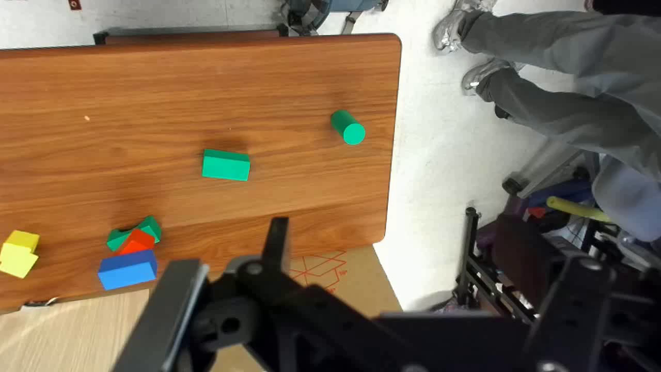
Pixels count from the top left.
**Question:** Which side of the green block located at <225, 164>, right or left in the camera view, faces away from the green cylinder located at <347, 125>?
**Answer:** left

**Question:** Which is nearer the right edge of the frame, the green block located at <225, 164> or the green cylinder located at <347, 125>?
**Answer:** the green cylinder

